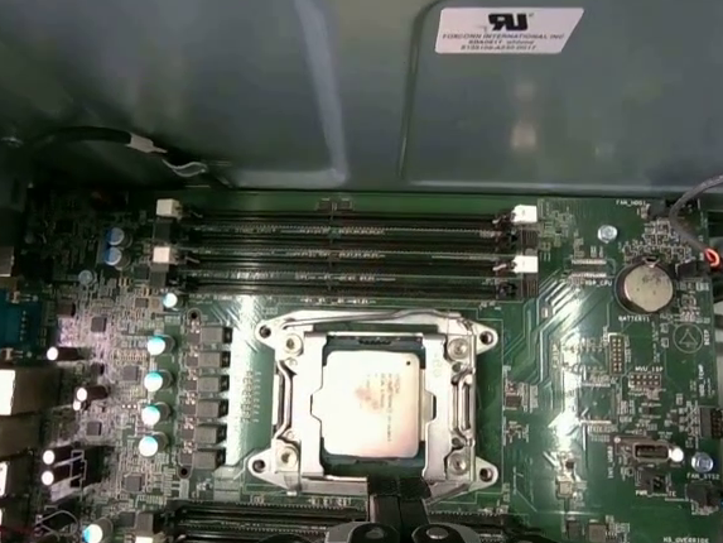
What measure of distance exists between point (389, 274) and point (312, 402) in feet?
0.205

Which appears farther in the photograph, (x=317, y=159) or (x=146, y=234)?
(x=146, y=234)

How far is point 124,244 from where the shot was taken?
0.219m

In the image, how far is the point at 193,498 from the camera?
205 millimetres

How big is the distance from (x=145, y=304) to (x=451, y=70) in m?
0.161

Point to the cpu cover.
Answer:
(372, 330)

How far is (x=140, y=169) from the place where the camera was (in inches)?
8.26

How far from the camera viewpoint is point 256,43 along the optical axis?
125 mm

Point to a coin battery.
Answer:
[645, 287]

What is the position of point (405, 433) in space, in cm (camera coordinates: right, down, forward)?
(1.8, 6.5, 19.8)

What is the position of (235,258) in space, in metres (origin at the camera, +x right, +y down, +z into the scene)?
(-0.055, -0.006, 0.217)

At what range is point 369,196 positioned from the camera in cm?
22.1

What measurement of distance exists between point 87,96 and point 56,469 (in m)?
0.149

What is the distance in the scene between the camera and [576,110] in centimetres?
14.8

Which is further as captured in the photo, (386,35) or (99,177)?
(99,177)

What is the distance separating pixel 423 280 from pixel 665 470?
126mm

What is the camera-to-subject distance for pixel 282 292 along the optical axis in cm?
21.6

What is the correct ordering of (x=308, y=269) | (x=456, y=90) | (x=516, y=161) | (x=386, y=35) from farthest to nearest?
(x=308, y=269) → (x=516, y=161) → (x=456, y=90) → (x=386, y=35)

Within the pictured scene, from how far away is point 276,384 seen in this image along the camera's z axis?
0.676ft
